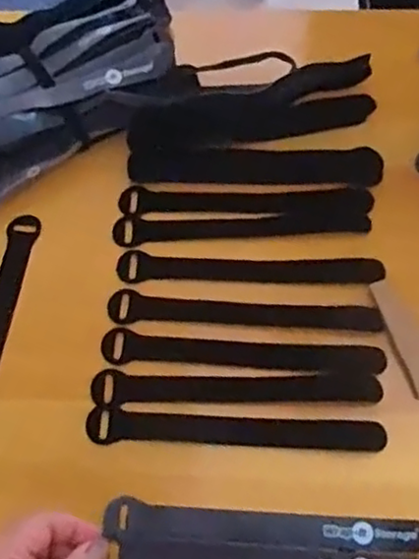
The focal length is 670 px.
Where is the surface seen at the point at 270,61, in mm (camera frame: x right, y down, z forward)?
(51, -181, 554)

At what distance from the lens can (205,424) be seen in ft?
1.521

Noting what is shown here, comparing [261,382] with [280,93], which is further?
[280,93]

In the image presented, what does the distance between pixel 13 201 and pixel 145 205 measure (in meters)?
0.102

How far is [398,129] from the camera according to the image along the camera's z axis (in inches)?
21.28

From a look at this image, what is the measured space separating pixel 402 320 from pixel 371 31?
25.3 cm

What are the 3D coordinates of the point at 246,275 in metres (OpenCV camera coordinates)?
(0.028, -0.003, 0.510)

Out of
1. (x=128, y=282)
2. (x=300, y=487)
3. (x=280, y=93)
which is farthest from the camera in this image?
(x=280, y=93)

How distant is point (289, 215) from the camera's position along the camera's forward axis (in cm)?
52.7

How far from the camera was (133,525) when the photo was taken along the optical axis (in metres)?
0.423

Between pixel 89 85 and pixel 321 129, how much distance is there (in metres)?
0.190

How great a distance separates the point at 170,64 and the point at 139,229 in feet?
0.442

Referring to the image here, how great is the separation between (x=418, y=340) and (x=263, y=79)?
24.5cm

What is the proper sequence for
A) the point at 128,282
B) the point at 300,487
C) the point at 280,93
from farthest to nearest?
the point at 280,93
the point at 128,282
the point at 300,487

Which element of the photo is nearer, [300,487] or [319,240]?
[300,487]

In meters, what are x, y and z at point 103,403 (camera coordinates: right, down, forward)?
(-0.073, 0.085, 0.460)

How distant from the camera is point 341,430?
45.4 cm

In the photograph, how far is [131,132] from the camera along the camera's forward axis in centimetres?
53.2

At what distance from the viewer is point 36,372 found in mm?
487

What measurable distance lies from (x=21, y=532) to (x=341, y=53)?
1.434ft

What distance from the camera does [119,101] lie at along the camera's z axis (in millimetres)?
526

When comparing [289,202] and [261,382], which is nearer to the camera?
[261,382]

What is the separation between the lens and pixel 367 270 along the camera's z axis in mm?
498
